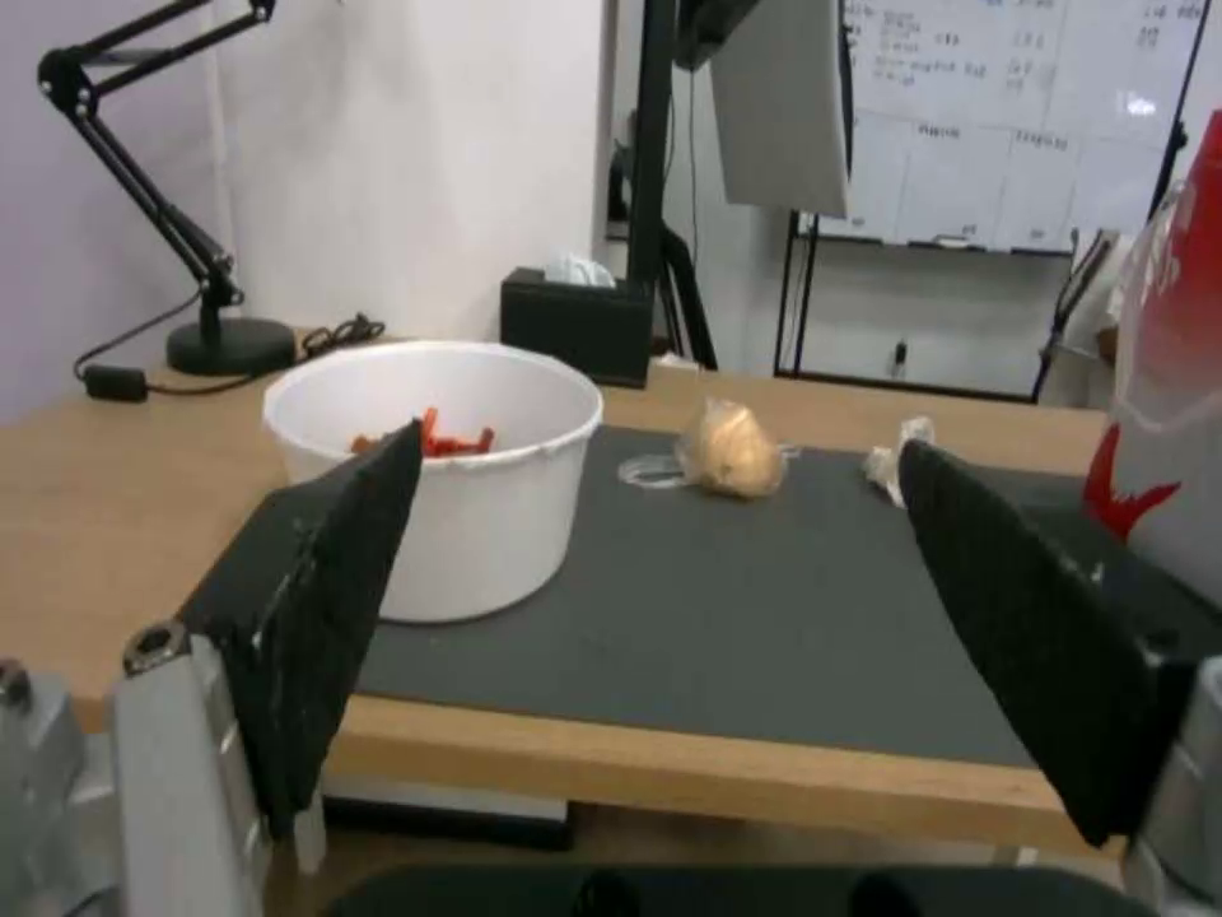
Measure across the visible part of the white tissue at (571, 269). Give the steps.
Physical size ≈ 8.9 cm
Edges: (546, 266), (611, 274)
Size in the image = sqrt((611 - 546)^2 + (274 - 266)^2) = 65 px
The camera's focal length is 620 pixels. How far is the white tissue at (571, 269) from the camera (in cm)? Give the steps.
Depth = focal length * physical size / size in the image = 620 * 8.9 / 65 = 84.9 cm
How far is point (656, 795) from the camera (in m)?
0.332
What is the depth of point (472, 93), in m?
0.854
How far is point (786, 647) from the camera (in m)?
0.406
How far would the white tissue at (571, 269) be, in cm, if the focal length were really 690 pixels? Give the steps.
Depth = focal length * physical size / size in the image = 690 * 8.9 / 65 = 94.5 cm
